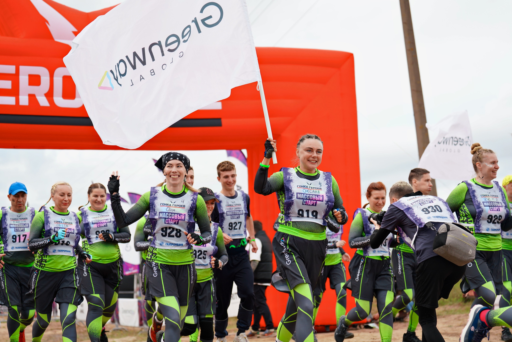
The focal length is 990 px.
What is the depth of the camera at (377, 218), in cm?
695.0
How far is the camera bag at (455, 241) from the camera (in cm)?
665.0
